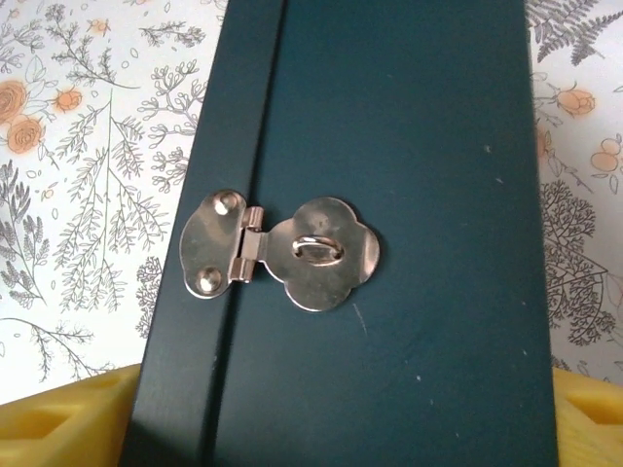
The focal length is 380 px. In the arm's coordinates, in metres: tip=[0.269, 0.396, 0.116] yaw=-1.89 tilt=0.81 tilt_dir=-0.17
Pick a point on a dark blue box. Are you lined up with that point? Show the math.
Dark blue box: pixel (389, 126)
Spot straight below the gripper: (319, 378)
Gap right in the picture ≈ 0.020 m
Gap up in the picture ≈ 0.051 m
Picture right, in the arm's axes = (cos(yaw), sin(yaw)) = (cos(-1.89), sin(-1.89)) = (-0.314, -0.949)
Picture up, in the arm's axes = (-sin(yaw), cos(yaw)) = (0.949, -0.314)
Move = gap right * picture right + gap up * picture up = 0.020 * (-0.314, -0.949) + 0.051 * (0.949, -0.314) = (0.042, -0.035) m
Goal = tip + move = (0.269, 0.396) + (0.042, -0.035) = (0.311, 0.361) m
Distance to move = sqrt(0.042^2 + (-0.035)^2) = 0.055 m
Lined up (within 0.02 m)? 0.055 >= 0.02, so no
